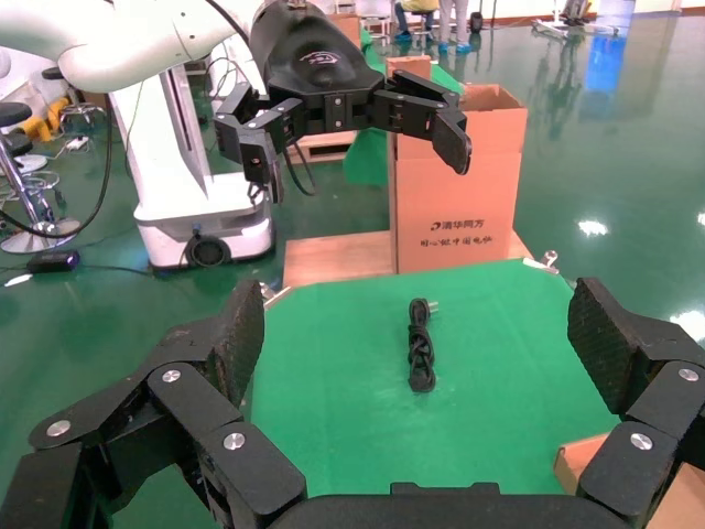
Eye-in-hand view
1. Between the spot at (573, 410) and the spot at (3, 256), which is further from where the shot was taken?
[a] the spot at (573, 410)
[b] the spot at (3, 256)
[b]
2. Between the spot at (397, 365) and the spot at (201, 191), which is further from where the shot was taken?
[a] the spot at (397, 365)
[b] the spot at (201, 191)
[b]
3. What's the depth to the spot at (636, 177)?
[a] 149 cm
[b] 361 cm
[c] 232 cm
[c]
4. Please tell me the depth of the spot at (375, 245) as seen from the camera.
[a] 205 cm
[b] 301 cm
[a]
